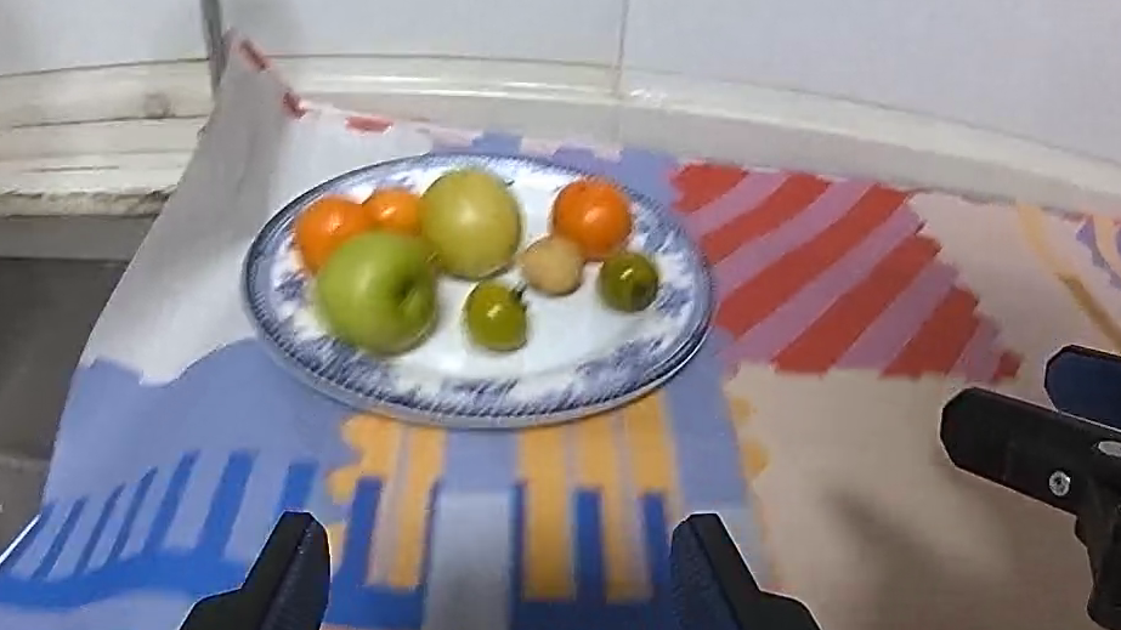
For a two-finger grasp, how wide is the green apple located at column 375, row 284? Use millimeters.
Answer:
About 48 millimeters
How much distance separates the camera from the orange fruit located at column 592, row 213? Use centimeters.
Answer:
About 35.4 centimeters
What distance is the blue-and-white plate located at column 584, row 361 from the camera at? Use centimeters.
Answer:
About 30.6 centimeters
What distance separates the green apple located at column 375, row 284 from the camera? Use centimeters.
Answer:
About 28.5 centimeters
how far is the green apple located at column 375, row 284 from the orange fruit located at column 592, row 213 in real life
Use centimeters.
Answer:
About 12.2 centimeters
